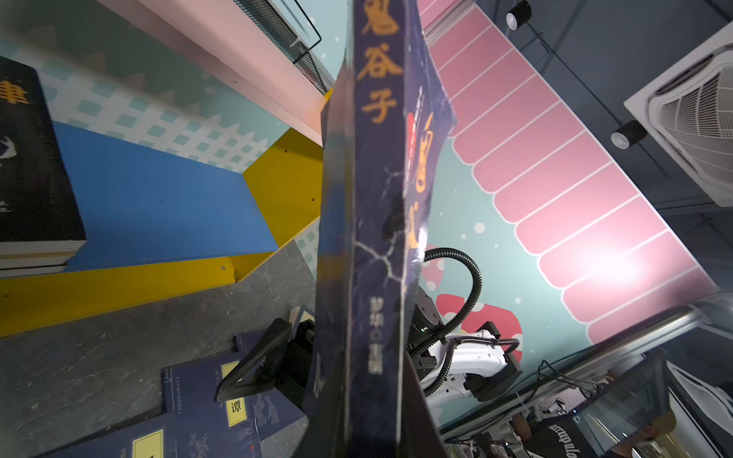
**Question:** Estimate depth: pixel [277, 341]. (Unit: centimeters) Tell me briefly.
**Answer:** The estimated depth of pixel [277, 341] from the camera is 24.1 centimeters.

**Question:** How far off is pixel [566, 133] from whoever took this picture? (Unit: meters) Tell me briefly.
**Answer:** In this image, the depth of pixel [566, 133] is roughly 0.729 meters.

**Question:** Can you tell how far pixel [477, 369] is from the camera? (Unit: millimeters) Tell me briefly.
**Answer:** The range from the camera to pixel [477, 369] is 419 millimeters.

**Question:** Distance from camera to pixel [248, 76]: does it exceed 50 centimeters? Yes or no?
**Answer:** no

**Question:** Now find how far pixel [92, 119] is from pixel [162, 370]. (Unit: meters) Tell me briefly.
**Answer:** The segment joining pixel [162, 370] and pixel [92, 119] has a length of 0.379 meters.

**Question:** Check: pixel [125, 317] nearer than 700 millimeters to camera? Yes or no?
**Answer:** yes

